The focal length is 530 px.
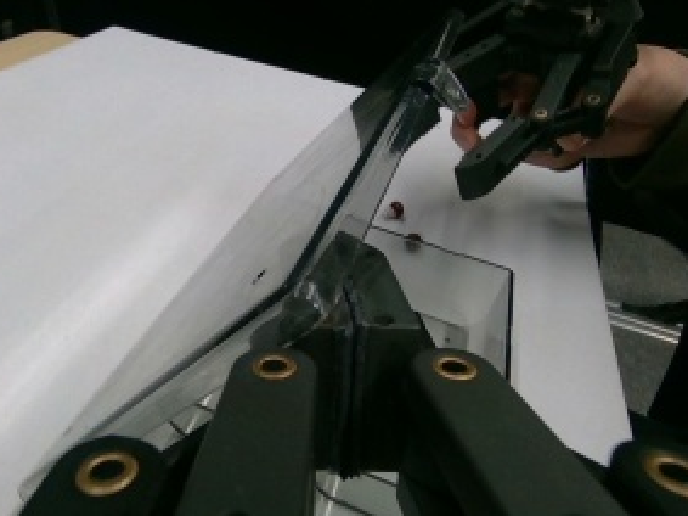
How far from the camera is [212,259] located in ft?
0.94

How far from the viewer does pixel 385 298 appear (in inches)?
3.40

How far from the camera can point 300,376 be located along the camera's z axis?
2.72 inches

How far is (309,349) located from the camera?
79 mm

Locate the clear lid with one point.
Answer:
(305,215)

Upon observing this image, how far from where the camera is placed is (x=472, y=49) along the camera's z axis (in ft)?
0.99

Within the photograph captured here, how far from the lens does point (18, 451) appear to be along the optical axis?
19.0 cm

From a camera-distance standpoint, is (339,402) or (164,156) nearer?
(339,402)

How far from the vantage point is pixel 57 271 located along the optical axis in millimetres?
264

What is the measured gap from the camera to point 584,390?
10.80 inches

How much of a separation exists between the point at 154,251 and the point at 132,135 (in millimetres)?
141

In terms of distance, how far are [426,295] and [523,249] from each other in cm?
10.6

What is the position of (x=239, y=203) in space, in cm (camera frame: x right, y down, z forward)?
(-6.9, -3.6, 34.2)

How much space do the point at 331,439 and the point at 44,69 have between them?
494mm

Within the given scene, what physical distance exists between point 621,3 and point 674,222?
0.17 metres

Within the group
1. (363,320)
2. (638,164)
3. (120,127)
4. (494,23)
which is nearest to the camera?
(363,320)

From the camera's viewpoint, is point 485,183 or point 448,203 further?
point 448,203

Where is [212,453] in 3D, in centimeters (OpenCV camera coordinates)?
(-1.4, 2.1, 5.5)
